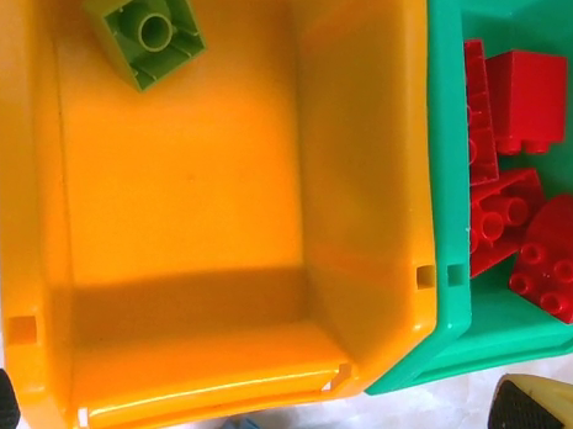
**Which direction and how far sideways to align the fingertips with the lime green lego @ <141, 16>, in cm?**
left: 3.8 centimetres

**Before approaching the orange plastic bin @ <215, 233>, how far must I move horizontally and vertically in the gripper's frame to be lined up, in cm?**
left: 1.5 centimetres, then down: 2.5 centimetres

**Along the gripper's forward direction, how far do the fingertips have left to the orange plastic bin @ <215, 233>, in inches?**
approximately 4.5 inches

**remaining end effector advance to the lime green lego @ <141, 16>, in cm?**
approximately 10.9 centimetres

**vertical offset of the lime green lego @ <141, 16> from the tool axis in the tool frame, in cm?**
up: 6.2 centimetres

